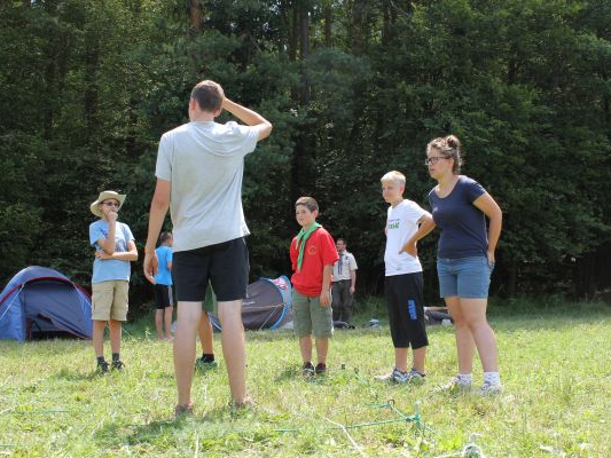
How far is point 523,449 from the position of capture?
3.05 metres

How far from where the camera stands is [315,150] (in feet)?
62.3

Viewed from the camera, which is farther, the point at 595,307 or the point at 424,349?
the point at 595,307

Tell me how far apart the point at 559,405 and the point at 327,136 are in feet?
50.9

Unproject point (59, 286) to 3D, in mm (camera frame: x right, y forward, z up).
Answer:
(-3814, 10744, -896)

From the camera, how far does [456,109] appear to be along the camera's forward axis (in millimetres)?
16239

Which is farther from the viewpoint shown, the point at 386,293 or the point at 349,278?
the point at 349,278

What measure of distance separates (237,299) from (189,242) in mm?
422

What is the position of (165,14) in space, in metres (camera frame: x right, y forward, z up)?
(-3.27, 16.25, 5.02)

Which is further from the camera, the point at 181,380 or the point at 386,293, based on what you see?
the point at 386,293

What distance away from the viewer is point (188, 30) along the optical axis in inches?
609

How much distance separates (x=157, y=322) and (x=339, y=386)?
5439 millimetres

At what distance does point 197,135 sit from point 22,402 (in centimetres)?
200

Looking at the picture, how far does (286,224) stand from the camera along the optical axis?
17591mm

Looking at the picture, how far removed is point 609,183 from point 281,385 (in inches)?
607

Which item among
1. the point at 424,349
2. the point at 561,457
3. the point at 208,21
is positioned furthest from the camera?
the point at 208,21

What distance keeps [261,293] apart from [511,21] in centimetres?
954

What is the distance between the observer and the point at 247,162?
14.6 meters

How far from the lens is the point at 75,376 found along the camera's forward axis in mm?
5525

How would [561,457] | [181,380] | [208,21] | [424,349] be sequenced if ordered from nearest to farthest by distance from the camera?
1. [561,457]
2. [181,380]
3. [424,349]
4. [208,21]

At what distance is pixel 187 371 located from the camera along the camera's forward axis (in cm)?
378

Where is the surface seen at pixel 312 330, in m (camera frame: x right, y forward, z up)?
(0.06, 5.74, -0.84)

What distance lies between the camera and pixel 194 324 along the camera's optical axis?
383cm
